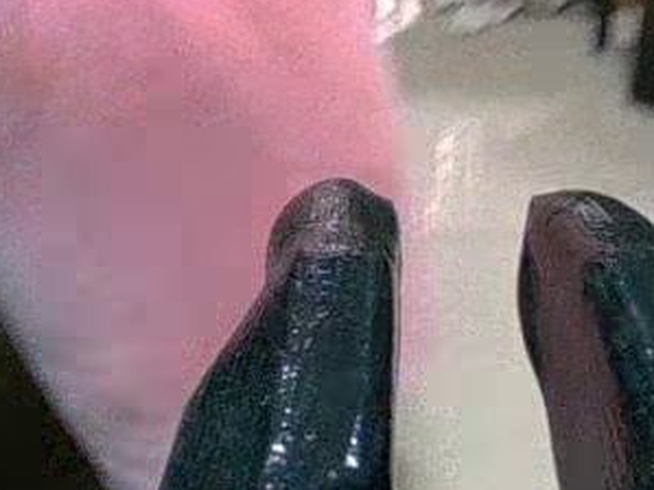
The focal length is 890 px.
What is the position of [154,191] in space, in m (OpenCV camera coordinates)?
(-0.066, -0.021, 0.345)

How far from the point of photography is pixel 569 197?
0.283ft

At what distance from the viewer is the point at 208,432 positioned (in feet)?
0.21

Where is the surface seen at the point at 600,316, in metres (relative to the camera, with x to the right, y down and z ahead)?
(0.021, 0.006, 0.069)

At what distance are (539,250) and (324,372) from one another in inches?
1.20

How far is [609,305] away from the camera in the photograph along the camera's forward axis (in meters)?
0.07

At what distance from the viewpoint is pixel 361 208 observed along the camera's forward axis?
0.09 meters

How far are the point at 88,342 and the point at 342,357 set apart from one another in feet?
1.06

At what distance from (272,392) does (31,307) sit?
12.74 inches

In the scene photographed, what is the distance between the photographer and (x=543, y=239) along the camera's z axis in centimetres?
8.6

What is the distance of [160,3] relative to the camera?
30.3cm

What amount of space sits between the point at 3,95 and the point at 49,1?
37mm

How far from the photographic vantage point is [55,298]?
0.36 m

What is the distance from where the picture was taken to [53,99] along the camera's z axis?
0.31 meters

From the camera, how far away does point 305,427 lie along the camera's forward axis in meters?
0.06

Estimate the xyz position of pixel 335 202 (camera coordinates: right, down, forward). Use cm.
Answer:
(0.1, -0.4, 9.0)
